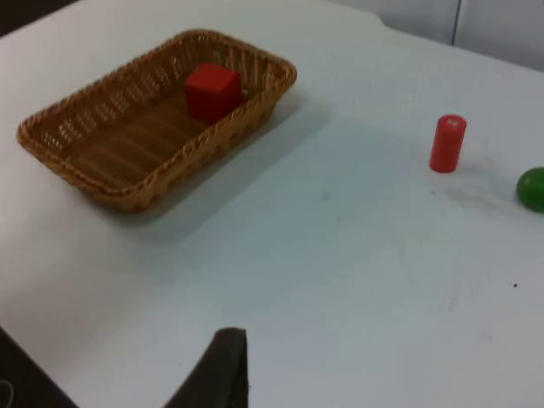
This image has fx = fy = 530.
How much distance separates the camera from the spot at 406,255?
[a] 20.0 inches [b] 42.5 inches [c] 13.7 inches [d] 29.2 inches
a

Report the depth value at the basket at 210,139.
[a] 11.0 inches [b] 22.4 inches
b

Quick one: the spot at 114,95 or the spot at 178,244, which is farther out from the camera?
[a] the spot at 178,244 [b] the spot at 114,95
b

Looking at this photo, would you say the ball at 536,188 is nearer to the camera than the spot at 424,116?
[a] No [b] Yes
b

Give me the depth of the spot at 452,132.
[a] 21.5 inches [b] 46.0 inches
a

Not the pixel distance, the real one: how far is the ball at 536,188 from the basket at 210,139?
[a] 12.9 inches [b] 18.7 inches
a

